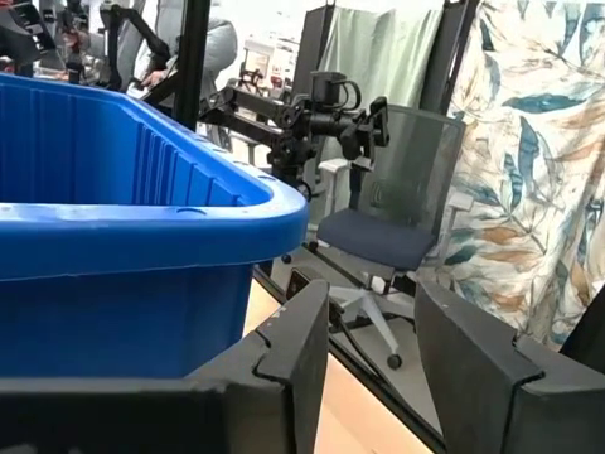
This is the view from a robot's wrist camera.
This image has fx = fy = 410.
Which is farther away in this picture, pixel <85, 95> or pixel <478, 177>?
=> Pixel <478, 177> sits farther back.
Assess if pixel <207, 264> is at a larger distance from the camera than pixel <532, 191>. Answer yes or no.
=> No.
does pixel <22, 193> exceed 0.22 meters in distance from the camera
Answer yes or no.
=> Yes.
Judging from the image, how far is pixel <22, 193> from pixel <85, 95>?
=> Close to 0.13 meters.
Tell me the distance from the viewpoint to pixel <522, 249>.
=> Around 1.98 meters.
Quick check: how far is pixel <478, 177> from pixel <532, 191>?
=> Just about 0.28 meters.
